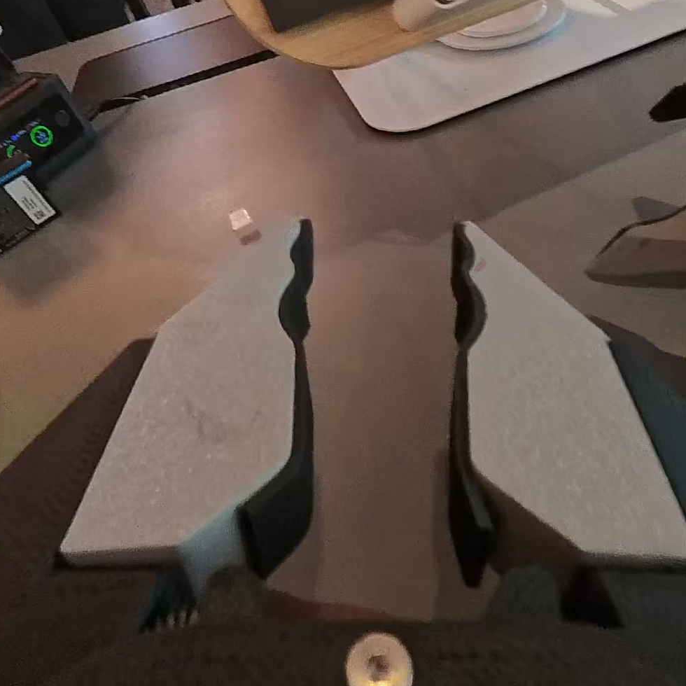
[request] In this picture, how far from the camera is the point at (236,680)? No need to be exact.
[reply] roughly 2 inches
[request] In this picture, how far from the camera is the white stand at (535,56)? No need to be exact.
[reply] roughly 12 inches
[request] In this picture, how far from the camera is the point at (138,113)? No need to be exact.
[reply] roughly 16 inches
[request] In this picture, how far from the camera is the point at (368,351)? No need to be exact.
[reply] roughly 9 inches
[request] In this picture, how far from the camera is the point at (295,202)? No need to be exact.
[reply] roughly 12 inches
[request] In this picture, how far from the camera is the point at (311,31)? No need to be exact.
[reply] roughly 8 inches
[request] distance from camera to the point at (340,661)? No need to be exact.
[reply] roughly 2 inches
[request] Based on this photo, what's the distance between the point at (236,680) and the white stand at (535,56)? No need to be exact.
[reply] roughly 14 inches
